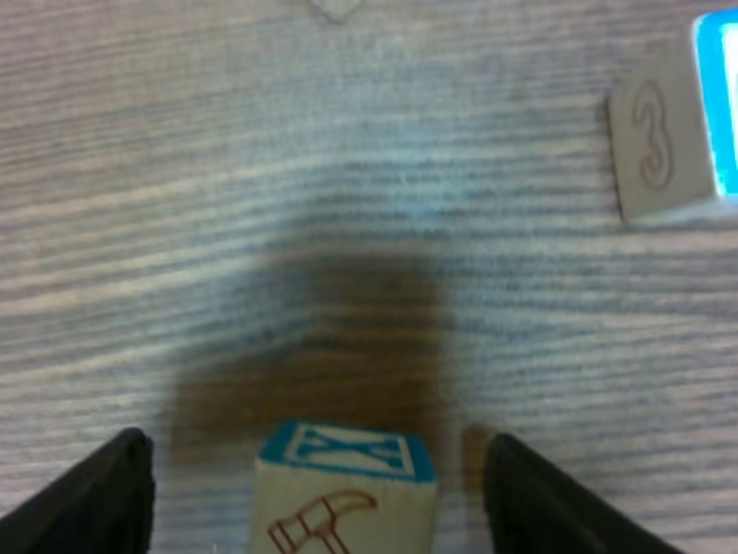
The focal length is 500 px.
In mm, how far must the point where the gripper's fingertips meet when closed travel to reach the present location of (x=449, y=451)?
29

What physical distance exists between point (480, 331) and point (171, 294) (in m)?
0.070

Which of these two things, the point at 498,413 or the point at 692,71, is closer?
the point at 692,71

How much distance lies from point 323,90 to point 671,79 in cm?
6.7

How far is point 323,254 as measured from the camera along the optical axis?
0.365 ft

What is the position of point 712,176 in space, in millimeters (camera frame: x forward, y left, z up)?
(83, -54, 16)

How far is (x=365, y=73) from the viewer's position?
113mm

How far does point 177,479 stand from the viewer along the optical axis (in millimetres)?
109

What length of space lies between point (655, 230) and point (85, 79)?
0.134m

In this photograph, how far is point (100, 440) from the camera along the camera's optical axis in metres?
0.109

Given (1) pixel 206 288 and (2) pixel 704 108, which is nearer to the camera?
(2) pixel 704 108

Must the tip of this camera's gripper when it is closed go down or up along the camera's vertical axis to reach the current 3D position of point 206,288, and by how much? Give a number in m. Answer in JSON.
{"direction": "up", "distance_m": 0.032}

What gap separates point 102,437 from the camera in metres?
0.109

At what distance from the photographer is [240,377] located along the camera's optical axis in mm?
110

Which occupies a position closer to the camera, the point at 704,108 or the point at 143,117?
the point at 704,108

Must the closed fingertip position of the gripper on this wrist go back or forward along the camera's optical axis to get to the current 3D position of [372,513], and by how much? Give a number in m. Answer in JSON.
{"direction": "back", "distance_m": 0.018}

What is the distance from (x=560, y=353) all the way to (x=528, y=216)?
3.0cm

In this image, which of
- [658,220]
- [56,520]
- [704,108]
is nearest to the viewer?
[56,520]

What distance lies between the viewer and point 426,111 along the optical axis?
11.3 centimetres

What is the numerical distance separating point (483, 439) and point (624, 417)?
0.030 m

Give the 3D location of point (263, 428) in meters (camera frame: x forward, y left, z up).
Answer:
(0.109, 0.024, -0.034)

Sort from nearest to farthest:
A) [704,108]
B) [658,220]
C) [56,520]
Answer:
[56,520], [704,108], [658,220]

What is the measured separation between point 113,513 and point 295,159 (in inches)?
3.04

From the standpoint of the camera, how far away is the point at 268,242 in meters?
0.111

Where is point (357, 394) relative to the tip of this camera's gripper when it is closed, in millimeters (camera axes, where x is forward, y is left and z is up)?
(15, -5, 9)

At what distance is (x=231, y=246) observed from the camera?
0.365 feet

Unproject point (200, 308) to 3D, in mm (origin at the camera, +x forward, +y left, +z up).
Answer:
(110, 38, -7)
